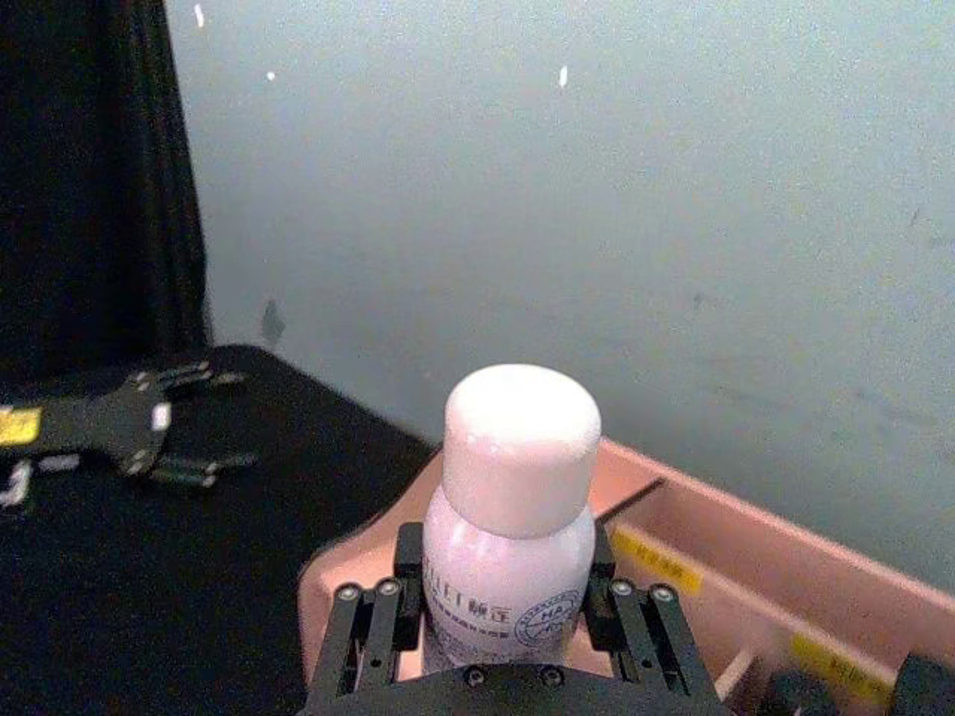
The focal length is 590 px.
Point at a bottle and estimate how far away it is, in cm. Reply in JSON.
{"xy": [509, 522], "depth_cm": 11.5}
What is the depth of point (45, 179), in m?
0.788
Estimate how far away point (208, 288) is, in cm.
97.8
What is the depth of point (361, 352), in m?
0.703
